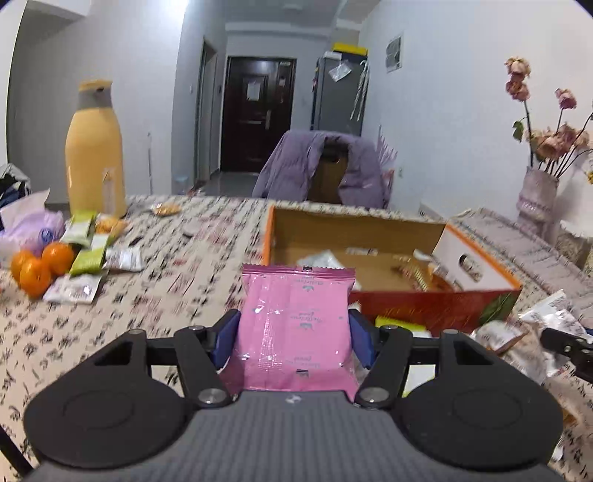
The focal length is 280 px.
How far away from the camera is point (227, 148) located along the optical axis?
447.4cm

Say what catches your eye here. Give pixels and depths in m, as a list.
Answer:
- desk (208, 267): 0.383 m
- open cardboard box (437, 300): 0.254 m
- patterned worktop (177, 273): 0.361 m
- pink snack packet (294, 322): 0.139 m
- bottle (94, 156): 0.423 m

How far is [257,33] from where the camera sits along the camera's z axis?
3567 mm

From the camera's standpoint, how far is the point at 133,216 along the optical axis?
0.54m

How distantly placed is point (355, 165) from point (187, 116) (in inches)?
94.52

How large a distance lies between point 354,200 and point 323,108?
204.7 centimetres

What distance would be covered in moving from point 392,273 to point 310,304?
1.010ft

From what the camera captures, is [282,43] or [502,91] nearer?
[502,91]

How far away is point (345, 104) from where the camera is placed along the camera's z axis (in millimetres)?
2767

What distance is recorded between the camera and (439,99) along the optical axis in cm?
131.6

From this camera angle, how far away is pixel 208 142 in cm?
376.7

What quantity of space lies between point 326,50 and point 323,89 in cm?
173.6

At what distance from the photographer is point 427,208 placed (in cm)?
151.7

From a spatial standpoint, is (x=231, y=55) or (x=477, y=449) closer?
(x=477, y=449)

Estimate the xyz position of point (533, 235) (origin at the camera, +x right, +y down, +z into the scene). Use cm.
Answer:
(70.1, -3.3, 58.8)

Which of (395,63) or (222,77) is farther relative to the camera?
(222,77)

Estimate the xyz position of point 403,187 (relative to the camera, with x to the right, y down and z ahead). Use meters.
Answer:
(0.790, -0.432, 1.865)

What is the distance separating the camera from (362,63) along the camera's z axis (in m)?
2.56
